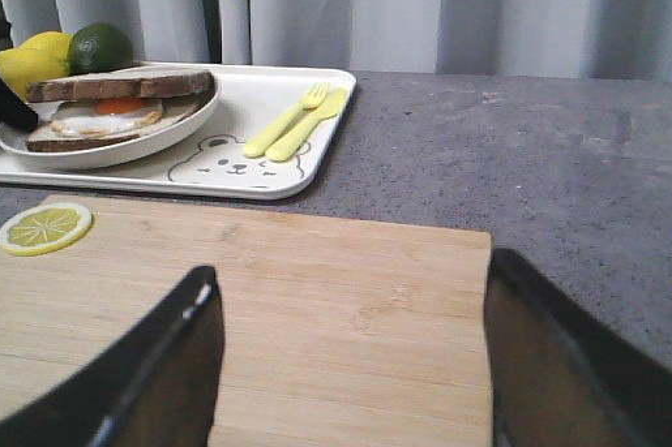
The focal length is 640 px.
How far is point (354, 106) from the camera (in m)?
0.662
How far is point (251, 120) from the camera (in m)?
0.629
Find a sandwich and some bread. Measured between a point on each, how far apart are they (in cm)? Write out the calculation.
Sandwich: at (119, 106), depth ≈ 58.1 cm
Bread: at (162, 82), depth ≈ 57.0 cm
Gap in the image plane ≈ 4.6 cm
Depth gap = 58.1 − 57.0 = 1.1 cm
Straight-line distance = √(gap in the image plane² + depth gap²) = √(4.6² + 1.1²) = 4.7 cm
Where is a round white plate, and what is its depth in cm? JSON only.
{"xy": [12, 138], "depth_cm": 57.0}
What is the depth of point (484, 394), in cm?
30.6
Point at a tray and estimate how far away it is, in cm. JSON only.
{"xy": [206, 164], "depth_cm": 54.9}
